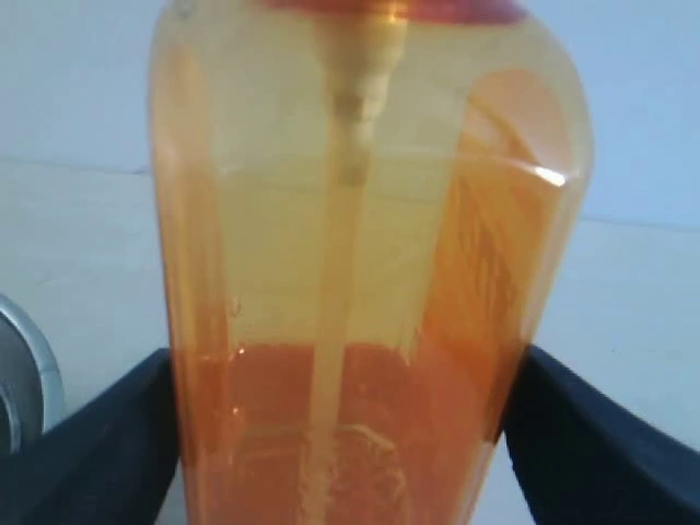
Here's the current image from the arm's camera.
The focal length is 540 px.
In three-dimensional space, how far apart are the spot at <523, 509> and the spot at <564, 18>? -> 31.8cm or so.
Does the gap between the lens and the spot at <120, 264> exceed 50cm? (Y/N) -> N
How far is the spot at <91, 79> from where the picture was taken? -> Its depth is about 42.3cm.
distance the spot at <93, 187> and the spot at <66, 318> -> 16.0cm or so.
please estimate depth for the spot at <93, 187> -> Close to 44.2cm.
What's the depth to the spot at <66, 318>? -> About 31.5cm from the camera.
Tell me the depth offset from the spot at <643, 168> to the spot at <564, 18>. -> -6.1cm, approximately.
